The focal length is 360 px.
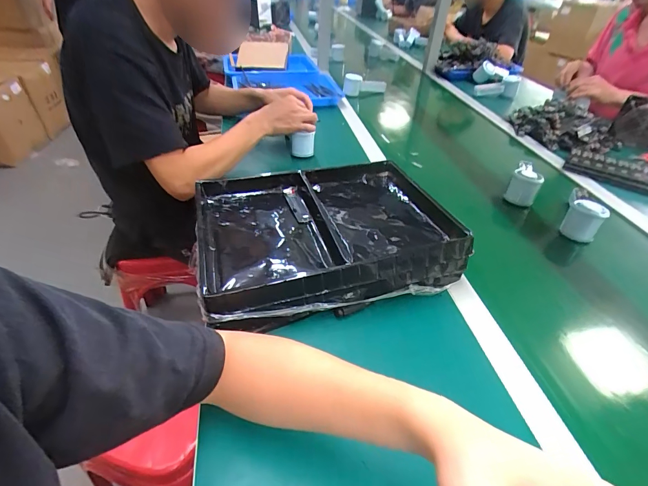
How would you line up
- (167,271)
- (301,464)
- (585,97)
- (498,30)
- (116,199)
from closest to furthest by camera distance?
(301,464) < (116,199) < (167,271) < (585,97) < (498,30)

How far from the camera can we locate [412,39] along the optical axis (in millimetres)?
1911

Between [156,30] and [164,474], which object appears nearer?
[164,474]

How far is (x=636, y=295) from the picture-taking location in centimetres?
75.7

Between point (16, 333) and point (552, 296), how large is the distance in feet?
3.302

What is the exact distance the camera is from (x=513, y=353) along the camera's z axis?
0.528 metres

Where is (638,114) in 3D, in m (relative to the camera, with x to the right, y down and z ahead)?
(0.823, -0.336, 0.940)

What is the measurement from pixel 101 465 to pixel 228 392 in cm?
48.6

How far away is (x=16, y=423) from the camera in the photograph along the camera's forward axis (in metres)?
0.198

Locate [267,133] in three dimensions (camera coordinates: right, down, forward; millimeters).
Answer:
(-127, -246, 807)

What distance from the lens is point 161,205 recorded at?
0.754 m

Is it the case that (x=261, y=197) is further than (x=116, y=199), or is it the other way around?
(x=116, y=199)

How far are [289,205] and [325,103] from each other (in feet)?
2.171

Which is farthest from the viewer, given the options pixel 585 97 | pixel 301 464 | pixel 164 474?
pixel 585 97

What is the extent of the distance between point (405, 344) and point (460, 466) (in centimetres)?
31.1

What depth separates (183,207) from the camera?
721 millimetres

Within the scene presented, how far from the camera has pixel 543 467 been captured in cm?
19.6

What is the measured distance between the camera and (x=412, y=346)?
0.520 metres

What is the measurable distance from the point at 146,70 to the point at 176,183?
193mm

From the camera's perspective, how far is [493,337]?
53.5 centimetres

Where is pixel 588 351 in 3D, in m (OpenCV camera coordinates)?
(0.649, 0.267, 0.880)

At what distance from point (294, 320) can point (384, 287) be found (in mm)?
130

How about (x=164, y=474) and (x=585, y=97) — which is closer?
(x=164, y=474)
